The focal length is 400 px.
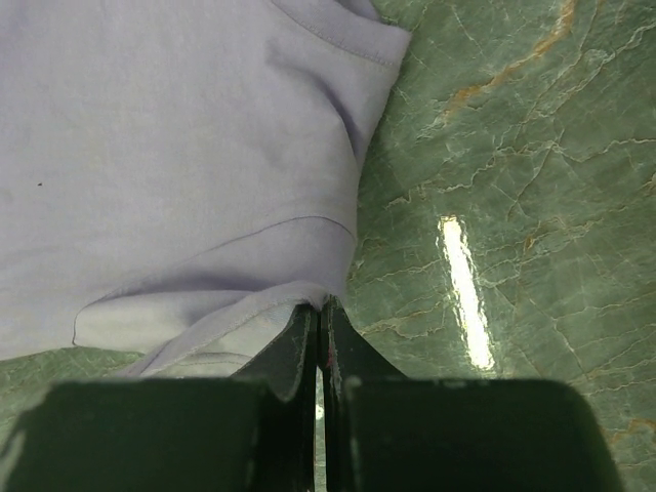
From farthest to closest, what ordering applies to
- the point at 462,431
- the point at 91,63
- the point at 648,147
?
the point at 91,63 → the point at 648,147 → the point at 462,431

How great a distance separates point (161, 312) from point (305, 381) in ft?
0.64

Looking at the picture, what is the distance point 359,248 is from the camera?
0.789ft

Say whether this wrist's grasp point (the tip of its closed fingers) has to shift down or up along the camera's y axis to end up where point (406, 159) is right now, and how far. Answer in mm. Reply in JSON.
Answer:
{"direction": "up", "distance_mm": 71}

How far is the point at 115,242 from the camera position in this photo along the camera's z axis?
0.26m

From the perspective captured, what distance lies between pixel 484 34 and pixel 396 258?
0.13 m

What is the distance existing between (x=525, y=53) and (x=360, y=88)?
8.8cm

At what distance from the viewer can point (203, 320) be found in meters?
0.23

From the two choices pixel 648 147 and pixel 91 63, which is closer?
pixel 648 147

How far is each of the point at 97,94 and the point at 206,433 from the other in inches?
11.22

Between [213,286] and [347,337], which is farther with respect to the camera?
[213,286]

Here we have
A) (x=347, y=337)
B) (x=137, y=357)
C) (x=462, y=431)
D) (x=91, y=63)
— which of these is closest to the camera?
(x=462, y=431)

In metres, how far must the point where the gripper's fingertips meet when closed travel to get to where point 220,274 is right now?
0.11

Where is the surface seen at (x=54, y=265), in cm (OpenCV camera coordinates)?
(-18.9, 1.3, 27.6)

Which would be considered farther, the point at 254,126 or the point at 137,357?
the point at 137,357

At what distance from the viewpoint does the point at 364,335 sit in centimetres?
24.7

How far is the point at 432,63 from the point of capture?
0.22m

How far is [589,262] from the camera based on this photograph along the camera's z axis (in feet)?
0.70

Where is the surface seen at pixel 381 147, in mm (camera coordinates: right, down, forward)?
(32, -57, 230)

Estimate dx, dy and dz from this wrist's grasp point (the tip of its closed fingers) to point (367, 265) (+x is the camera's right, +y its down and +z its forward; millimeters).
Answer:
(27, -9, 92)

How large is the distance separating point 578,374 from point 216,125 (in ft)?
0.83

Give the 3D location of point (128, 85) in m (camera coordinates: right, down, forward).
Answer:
(-0.124, -0.101, 0.249)

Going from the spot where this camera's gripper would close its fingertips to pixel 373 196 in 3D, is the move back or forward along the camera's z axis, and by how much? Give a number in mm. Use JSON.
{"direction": "forward", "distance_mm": 86}

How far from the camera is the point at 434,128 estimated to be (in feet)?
0.73

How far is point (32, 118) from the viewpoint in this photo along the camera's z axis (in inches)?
10.54

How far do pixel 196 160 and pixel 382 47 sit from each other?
0.13 m

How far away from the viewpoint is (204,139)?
0.24 metres
